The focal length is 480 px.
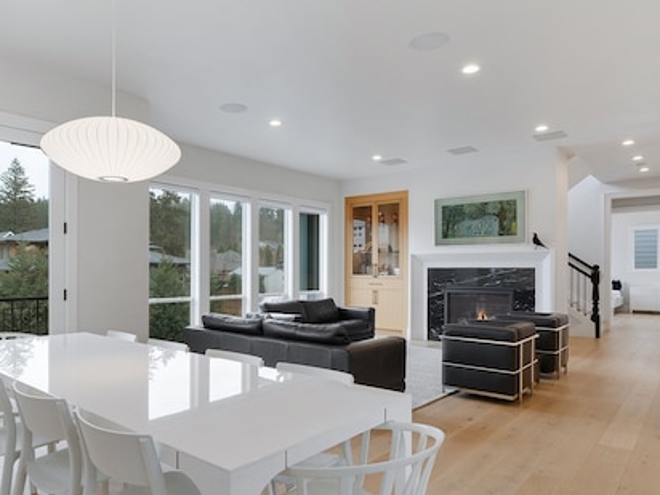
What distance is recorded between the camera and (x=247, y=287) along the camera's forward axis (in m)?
7.27

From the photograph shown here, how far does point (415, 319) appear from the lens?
329 inches

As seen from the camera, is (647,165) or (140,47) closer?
(140,47)

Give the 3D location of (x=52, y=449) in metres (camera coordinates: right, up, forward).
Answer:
(-1.43, -1.04, 2.21)

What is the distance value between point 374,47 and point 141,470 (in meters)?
3.41

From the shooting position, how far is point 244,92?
14.9ft

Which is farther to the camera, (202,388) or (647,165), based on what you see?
(647,165)

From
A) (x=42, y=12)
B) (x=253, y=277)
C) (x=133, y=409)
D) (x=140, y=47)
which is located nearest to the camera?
(x=133, y=409)

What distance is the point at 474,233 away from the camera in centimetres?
778

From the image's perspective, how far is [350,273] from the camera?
9062mm

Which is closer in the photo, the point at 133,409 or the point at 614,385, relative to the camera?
the point at 133,409

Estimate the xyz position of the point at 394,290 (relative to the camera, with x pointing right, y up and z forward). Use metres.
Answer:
(1.09, -0.79, 8.64)

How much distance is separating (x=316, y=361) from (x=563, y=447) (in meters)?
1.72

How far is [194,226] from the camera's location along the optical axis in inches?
256

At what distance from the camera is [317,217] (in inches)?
352

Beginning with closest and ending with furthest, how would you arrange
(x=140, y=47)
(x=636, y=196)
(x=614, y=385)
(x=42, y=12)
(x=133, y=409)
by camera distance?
1. (x=133, y=409)
2. (x=42, y=12)
3. (x=140, y=47)
4. (x=614, y=385)
5. (x=636, y=196)

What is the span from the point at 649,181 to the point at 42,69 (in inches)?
386

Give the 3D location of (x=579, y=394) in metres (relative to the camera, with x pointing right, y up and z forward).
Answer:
(2.28, -1.39, 4.73)

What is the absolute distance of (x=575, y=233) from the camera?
10.1m

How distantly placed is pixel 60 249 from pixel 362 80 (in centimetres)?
303

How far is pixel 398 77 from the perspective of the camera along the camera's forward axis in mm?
4366

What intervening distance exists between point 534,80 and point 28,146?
438 centimetres

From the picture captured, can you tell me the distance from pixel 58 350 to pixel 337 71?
307 cm
